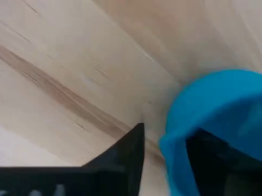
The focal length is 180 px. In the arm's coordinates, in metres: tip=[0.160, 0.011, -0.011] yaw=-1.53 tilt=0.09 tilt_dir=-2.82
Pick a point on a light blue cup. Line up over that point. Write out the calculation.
Light blue cup: pixel (239, 119)
Where the gripper would land: (166, 125)
Error right in the image: about 0.046 m
Error up in the image: about 0.004 m
Image right, in the arm's axes = (cos(yaw), sin(yaw)) = (cos(-1.53), sin(-1.53)) = (0.041, -0.999)
Image up, in the arm's axes = (-sin(yaw), cos(yaw)) = (0.999, 0.041)
Move = error right * image right + error up * image up = 0.046 * (0.041, -0.999) + 0.004 * (0.999, 0.041) = (0.006, -0.046) m
Goal = tip + move = (0.160, 0.011) + (0.006, -0.046) = (0.166, -0.035) m
Length of the move = sqrt(0.006^2 + (-0.046)^2) = 0.046 m
Lined up to begin with (within 0.02 m)? 0.046 >= 0.02, so no
